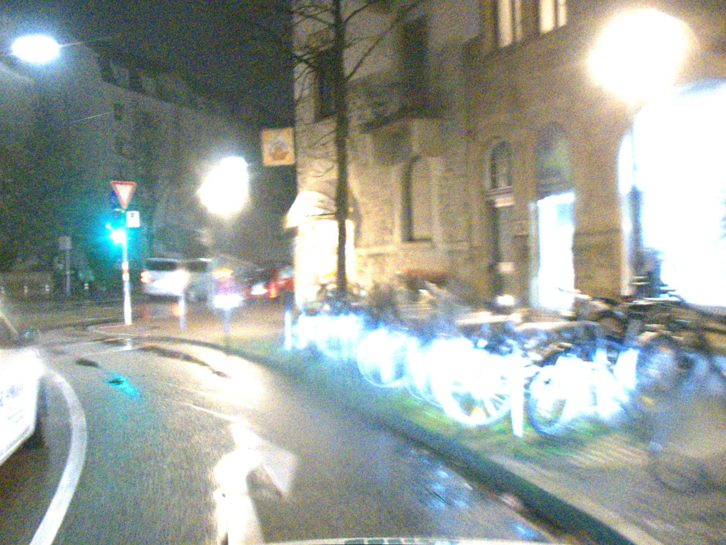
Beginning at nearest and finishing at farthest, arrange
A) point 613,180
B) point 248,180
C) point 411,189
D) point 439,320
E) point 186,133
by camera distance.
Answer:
point 439,320 → point 613,180 → point 411,189 → point 248,180 → point 186,133

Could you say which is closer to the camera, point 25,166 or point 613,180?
point 613,180

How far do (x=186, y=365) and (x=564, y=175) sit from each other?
7514mm

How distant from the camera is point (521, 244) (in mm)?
14382

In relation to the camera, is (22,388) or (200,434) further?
(200,434)

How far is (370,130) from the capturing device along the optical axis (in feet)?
57.3

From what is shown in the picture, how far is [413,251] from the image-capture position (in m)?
17.4

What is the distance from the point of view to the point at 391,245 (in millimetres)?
18273

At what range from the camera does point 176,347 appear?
14.4 m

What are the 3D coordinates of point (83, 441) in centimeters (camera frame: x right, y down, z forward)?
(-254, 146, 666)

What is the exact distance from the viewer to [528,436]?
6223 mm

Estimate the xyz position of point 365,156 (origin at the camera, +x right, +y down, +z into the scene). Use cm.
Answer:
(6, -288, 1911)

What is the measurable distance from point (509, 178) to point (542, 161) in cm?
104

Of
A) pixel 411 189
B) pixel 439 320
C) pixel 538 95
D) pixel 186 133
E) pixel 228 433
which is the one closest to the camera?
pixel 228 433

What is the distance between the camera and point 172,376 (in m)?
10.6

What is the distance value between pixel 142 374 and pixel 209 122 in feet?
223

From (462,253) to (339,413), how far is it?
28.2 ft

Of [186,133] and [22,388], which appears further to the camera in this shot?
[186,133]

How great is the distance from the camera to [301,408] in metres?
8.10

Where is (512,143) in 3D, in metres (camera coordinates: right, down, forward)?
(2.97, -2.45, 14.52)

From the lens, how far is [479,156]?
51.0 ft

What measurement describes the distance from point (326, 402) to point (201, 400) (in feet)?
4.80

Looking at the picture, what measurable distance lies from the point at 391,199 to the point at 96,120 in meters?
50.0
